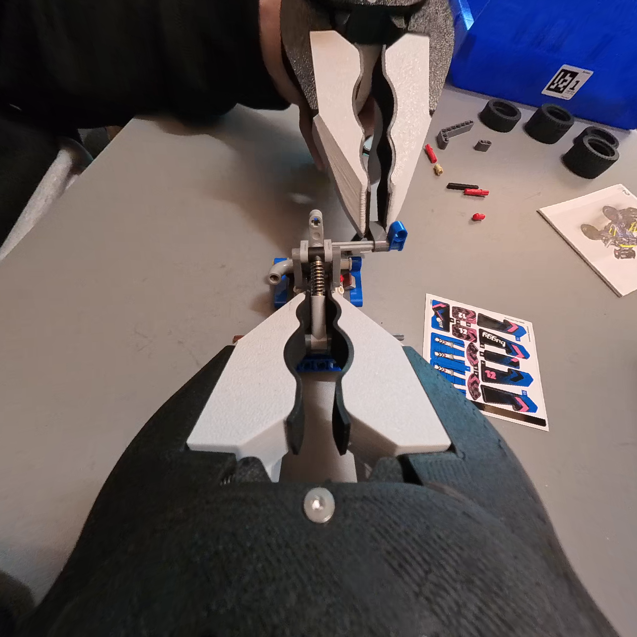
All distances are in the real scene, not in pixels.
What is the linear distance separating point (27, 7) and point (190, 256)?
227 millimetres

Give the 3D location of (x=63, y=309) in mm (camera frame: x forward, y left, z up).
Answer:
(158, 151, 5)

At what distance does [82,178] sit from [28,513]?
0.21 m

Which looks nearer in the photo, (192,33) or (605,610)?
(605,610)

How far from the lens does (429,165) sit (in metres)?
0.27

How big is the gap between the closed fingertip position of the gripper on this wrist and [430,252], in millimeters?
121

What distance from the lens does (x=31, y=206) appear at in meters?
0.23

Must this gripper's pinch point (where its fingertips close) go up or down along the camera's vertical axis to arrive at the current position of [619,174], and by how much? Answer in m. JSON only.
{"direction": "up", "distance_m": 0.156}

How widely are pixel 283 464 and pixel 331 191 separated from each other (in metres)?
0.21

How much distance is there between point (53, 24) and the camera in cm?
20.3

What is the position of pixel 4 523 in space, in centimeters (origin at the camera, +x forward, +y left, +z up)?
(11.5, 13.6, -8.9)

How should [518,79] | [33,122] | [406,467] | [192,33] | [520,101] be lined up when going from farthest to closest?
[520,101]
[518,79]
[33,122]
[192,33]
[406,467]

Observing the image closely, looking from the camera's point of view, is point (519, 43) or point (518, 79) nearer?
point (519, 43)

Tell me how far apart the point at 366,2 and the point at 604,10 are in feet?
1.11

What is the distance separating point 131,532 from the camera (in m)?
0.05

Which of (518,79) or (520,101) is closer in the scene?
(518,79)

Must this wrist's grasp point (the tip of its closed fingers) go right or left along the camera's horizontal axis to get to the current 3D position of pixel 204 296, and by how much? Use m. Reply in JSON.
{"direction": "left", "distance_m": 0.075}

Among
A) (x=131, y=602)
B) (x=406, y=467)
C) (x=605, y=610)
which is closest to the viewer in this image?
(x=131, y=602)

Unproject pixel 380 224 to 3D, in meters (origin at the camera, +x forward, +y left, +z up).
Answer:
(0.150, -0.035, 0.053)

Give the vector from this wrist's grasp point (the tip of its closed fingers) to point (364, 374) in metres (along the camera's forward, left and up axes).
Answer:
(-0.070, -0.014, -0.032)

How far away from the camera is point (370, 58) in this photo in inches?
6.23

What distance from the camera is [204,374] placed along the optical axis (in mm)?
82

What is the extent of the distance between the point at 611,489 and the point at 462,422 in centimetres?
18.1

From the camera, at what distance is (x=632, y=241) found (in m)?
0.26

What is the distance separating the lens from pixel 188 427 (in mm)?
67

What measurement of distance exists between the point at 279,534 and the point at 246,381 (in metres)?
0.04

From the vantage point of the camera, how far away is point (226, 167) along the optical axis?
0.23m
